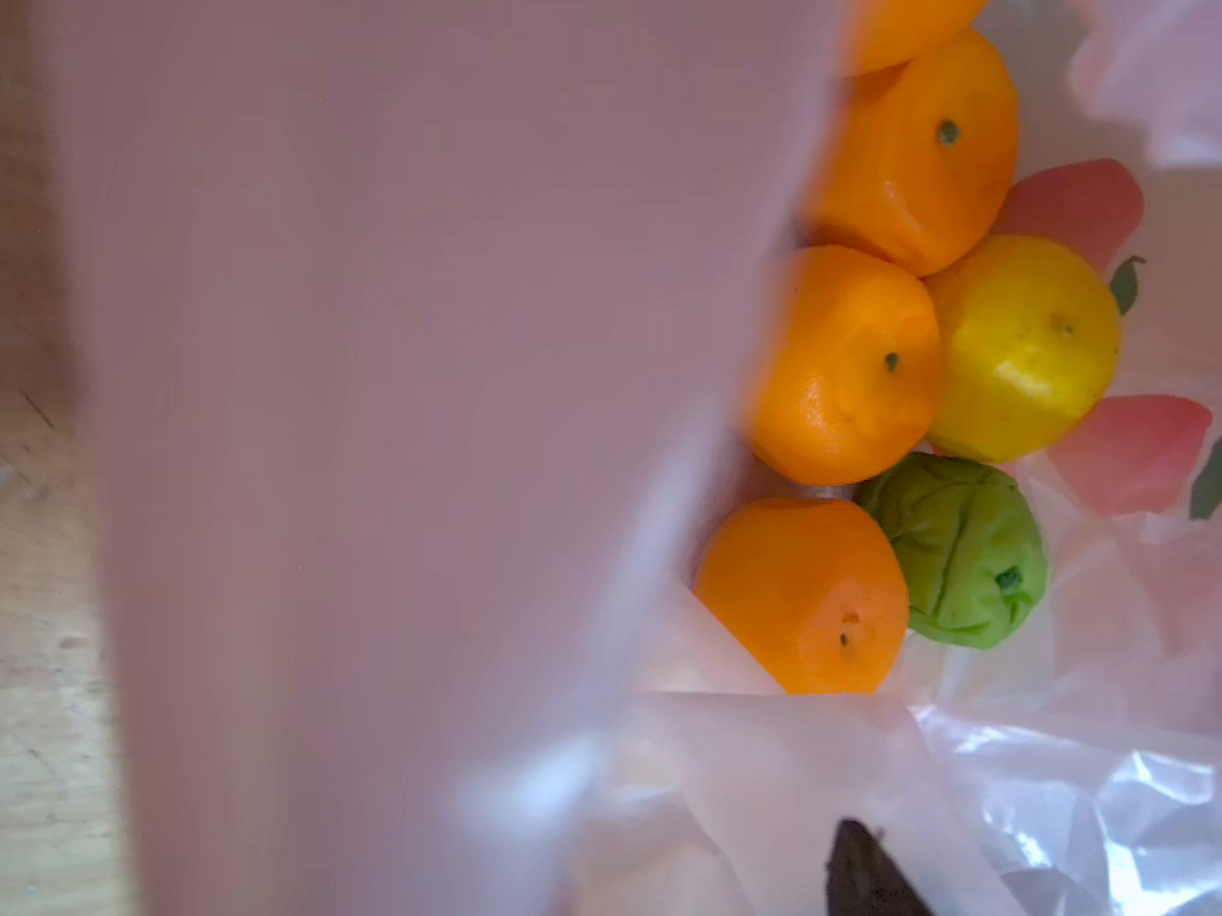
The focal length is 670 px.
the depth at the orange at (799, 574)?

Around 0.222 m.

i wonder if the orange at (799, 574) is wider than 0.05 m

Yep.

